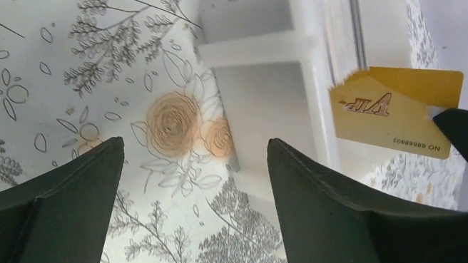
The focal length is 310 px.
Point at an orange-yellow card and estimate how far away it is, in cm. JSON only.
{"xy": [384, 99], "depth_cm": 19.6}
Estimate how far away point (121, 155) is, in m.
0.148
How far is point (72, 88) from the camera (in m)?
0.147
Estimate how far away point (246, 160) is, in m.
0.209
